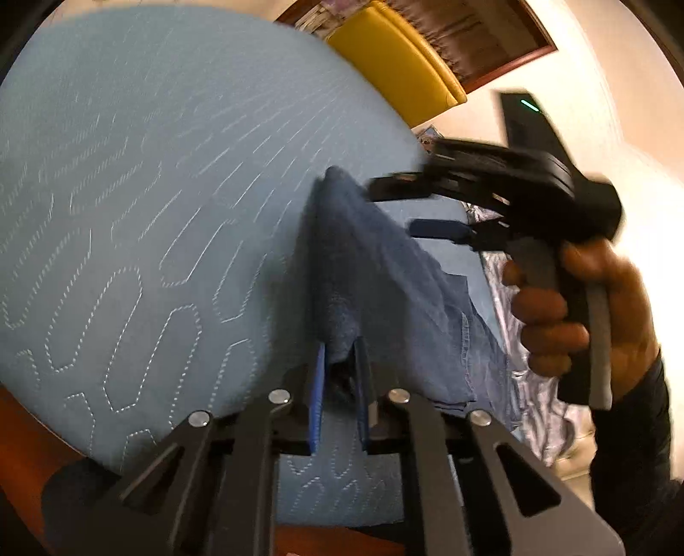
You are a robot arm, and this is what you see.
Where along the depth axis is the spot at (235, 295), counting from the camera? In millimetres, please. Digits only.
Answer:
125
Does the gap between the lens and the grey patterned blanket located at (539, 406) exceed 400 mm? If it isn't there, say 'N/A'.
Answer:
yes
